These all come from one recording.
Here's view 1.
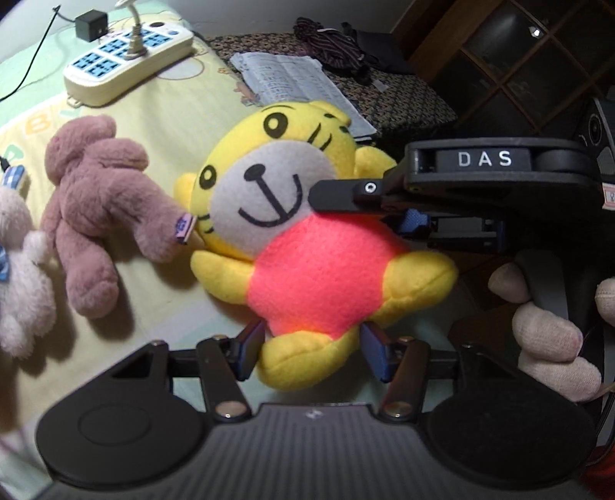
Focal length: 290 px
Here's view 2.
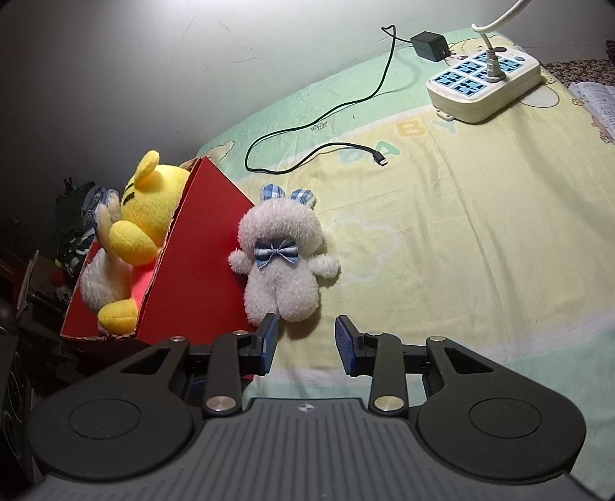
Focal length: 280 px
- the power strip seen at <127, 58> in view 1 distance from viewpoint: 20.4 cm
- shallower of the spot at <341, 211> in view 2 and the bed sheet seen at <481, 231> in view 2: the bed sheet seen at <481, 231> in view 2
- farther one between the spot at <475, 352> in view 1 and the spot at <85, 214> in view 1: the spot at <85, 214> in view 1
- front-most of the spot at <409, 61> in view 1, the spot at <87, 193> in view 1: the spot at <87, 193> in view 1
